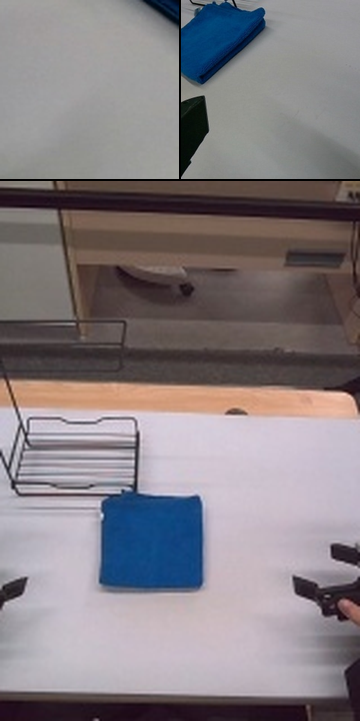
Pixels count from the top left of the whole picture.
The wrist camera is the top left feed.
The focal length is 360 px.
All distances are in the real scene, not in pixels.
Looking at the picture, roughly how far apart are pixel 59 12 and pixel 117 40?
0.115 ft

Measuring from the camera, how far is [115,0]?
21.6 centimetres

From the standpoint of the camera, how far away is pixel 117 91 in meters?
0.176

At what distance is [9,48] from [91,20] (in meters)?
0.051

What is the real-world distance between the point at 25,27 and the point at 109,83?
0.053 meters

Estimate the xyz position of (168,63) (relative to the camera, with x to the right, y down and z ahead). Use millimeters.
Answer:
(39, -14, 195)

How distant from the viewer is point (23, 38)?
0.181 m

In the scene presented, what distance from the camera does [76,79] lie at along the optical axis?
0.173 meters

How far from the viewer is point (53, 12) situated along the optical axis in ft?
0.649

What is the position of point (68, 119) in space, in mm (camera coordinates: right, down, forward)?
(-10, 13, 159)

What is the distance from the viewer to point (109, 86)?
176mm

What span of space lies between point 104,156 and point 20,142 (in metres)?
0.035

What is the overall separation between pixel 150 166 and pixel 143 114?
0.026m

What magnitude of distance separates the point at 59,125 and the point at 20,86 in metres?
0.026

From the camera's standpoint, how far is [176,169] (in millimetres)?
159

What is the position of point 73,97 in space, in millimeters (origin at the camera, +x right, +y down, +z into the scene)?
(-8, 4, 167)

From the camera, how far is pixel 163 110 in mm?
175

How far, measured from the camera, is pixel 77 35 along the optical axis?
192 mm
